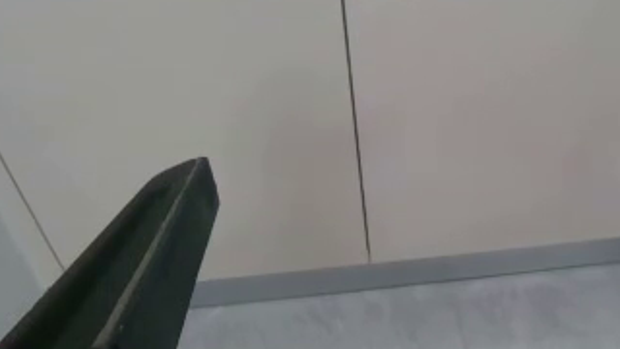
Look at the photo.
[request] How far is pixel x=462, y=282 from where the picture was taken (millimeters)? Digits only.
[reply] 968
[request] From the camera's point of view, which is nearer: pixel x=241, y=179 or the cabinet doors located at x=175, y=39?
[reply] cabinet doors located at x=175, y=39
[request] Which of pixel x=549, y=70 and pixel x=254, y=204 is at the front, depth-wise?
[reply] pixel x=549, y=70
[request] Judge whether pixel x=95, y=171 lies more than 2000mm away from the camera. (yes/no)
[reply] no
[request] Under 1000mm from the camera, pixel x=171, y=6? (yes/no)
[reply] yes
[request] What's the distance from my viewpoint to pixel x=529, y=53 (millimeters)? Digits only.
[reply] 655
